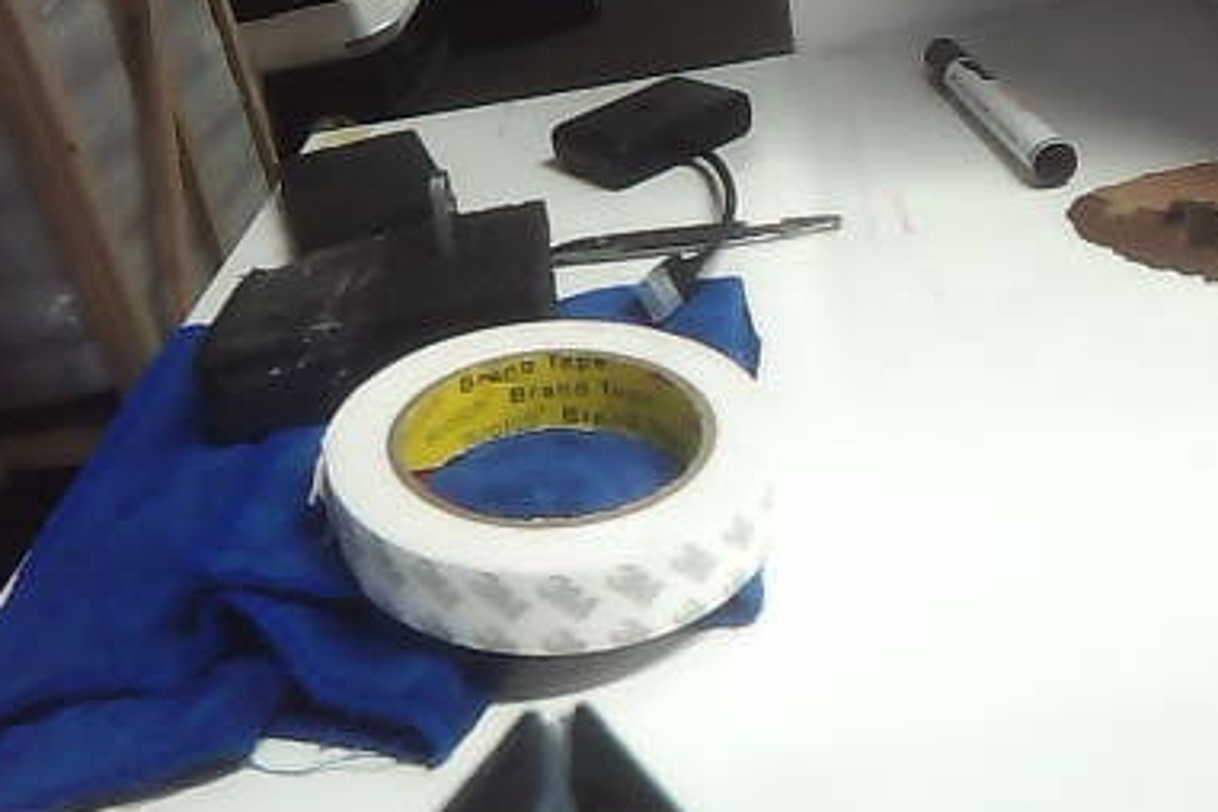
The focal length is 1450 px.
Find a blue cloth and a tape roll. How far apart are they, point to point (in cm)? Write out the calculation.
Blue cloth: at (187, 618), depth ≈ 38.1 cm
Tape roll: at (621, 577), depth ≈ 32.6 cm
Difference across the image ≈ 11.3 cm
Depth difference = 38.1 − 32.6 = 5.5 cm
Straight-line distance = √(difference across the image² + depth difference²) = √(11.3² + 5.5²) = 12.6 cm
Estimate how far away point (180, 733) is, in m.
0.352
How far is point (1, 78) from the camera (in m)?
2.032
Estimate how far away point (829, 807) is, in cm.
31.1
